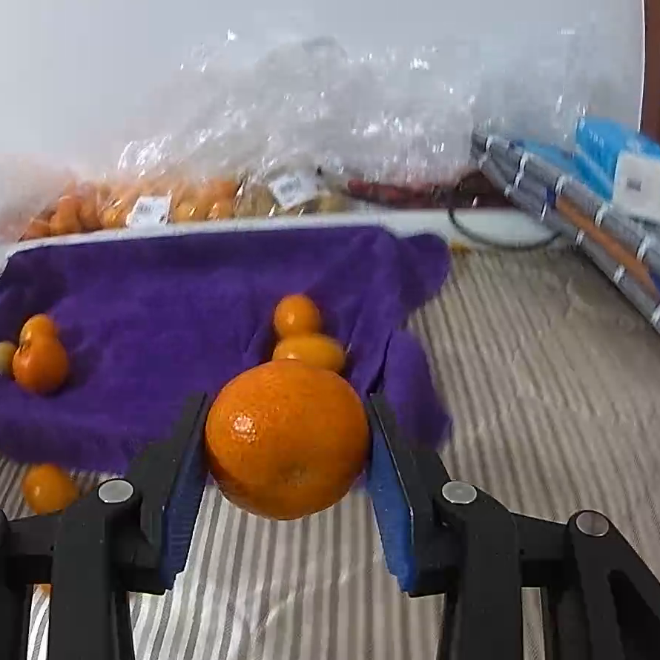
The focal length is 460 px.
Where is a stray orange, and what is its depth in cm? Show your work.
Pixel: (297, 315)
Opposite edges: (273, 319), (318, 311)
Apparent size = √((318 - 273)² + (319 - 311)²) = 46 px
Physical size ≈ 3.0 cm
Depth = focal length × physical size / apparent size = 460 × 3.0 / 46 = 30.0 cm
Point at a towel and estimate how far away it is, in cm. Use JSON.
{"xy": [156, 318], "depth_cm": 35.2}
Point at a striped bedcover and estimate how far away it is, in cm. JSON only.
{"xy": [284, 636], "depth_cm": 16.0}
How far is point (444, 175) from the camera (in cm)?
37.8
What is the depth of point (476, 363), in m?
0.276
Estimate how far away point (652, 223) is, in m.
0.310
